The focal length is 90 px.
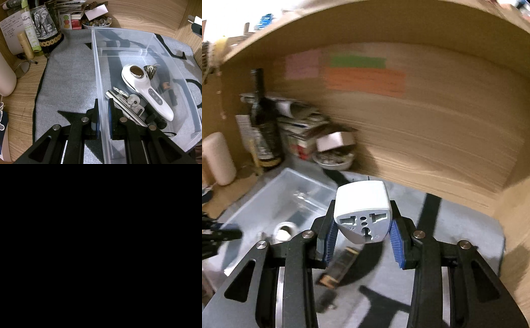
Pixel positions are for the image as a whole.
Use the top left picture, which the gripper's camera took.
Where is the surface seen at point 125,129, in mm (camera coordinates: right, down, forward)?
(20, 41, 70)

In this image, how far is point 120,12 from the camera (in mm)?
303

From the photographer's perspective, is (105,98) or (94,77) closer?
(105,98)

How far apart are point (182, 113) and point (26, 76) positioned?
402 millimetres

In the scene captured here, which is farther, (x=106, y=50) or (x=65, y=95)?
(x=106, y=50)

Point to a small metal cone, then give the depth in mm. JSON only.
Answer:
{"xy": [150, 70], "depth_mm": 191}

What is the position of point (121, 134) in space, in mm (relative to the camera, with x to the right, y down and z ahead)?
(16, 43, 66)

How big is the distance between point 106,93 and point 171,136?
0.17m

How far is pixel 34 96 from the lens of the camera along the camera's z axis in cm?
17.9

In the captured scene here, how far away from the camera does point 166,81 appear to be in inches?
6.75

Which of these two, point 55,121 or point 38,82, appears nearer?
point 55,121

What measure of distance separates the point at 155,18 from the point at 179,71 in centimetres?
35.9

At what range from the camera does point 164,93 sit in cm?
18.1

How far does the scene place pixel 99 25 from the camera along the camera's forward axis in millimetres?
262

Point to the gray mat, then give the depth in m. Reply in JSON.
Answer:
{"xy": [68, 77], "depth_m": 0.200}

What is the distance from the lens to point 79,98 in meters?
0.17

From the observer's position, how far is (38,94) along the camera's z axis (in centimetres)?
17.6

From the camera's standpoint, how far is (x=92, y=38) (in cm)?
16.0

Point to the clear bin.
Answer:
[97, 64]

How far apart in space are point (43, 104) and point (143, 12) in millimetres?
484
